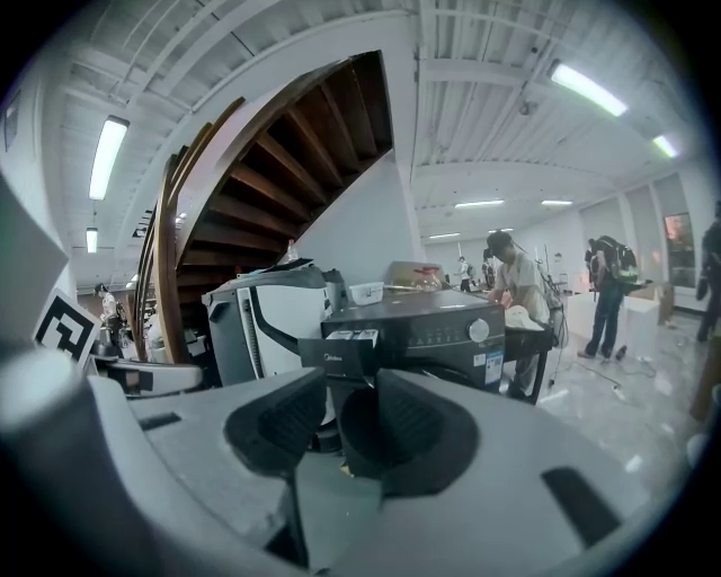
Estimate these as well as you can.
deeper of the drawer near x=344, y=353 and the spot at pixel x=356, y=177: the spot at pixel x=356, y=177
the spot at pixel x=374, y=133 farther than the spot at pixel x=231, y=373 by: 737 mm
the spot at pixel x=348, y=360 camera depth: 367 mm
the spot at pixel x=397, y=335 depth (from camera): 470 mm
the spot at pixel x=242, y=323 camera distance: 697 mm
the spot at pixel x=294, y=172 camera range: 1163 mm
